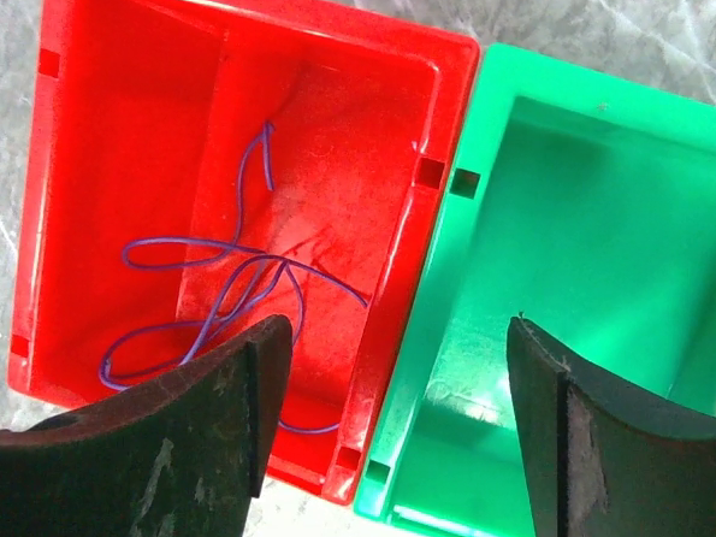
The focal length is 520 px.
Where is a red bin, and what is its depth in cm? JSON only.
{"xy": [184, 60], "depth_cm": 19.1}
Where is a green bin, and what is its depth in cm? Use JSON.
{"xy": [687, 231], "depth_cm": 20.4}
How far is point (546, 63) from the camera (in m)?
0.126
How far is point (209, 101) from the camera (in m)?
0.215
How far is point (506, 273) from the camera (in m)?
0.218
